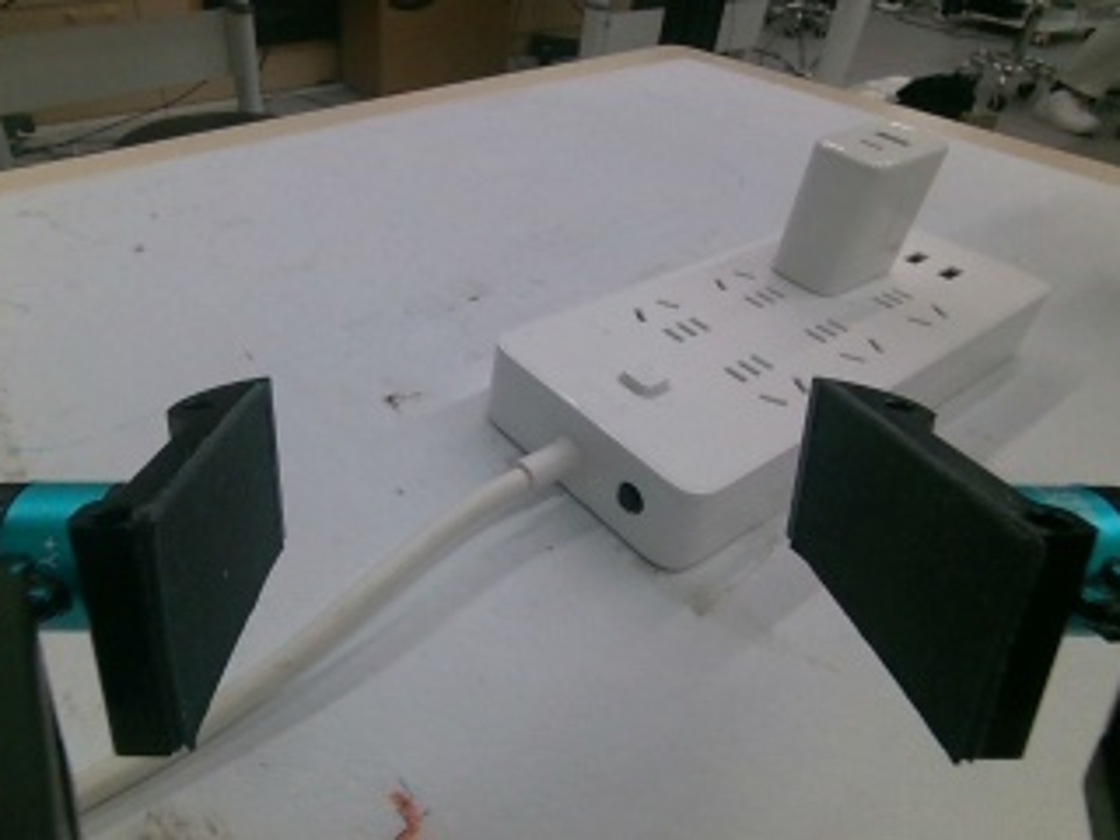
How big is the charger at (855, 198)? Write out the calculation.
Physical size ≈ 6.4 cm
Opposite edges: (809, 291), (894, 122)
Apparent size = √((894 - 809)² + (291 - 122)²) = 189 px
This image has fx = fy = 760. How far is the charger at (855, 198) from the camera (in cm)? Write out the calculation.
Distance = focal length × physical size / apparent size = 760 × 6.4 / 189 = 25.7 cm
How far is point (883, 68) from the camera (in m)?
2.49
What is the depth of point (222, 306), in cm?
29.8
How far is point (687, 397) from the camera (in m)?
0.22
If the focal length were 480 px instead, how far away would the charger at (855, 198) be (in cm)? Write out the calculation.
Distance = focal length × physical size / apparent size = 480 × 6.4 / 189 = 16.3 cm
